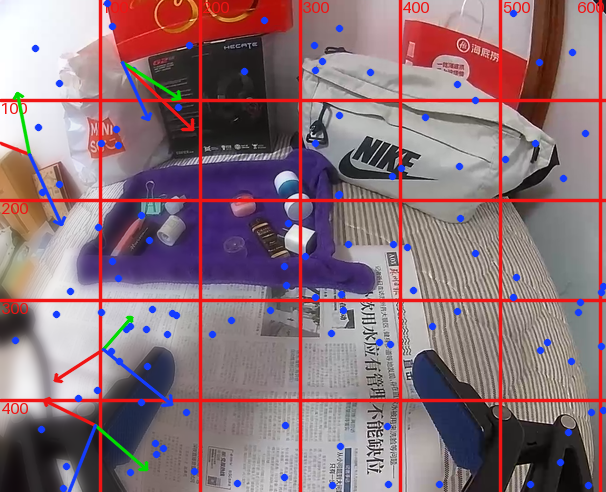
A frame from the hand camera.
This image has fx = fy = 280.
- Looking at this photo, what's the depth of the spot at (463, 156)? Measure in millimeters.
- approximately 315 mm
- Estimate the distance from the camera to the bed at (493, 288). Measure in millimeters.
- approximately 303 mm
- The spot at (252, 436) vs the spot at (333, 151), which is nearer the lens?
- the spot at (252, 436)
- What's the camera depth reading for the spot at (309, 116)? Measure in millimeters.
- approximately 406 mm
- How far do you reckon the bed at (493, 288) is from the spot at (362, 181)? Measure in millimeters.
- approximately 247 mm
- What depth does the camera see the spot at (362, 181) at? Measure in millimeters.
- approximately 416 mm
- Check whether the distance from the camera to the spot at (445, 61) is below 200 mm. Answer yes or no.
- no
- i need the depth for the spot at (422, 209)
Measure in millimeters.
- approximately 392 mm
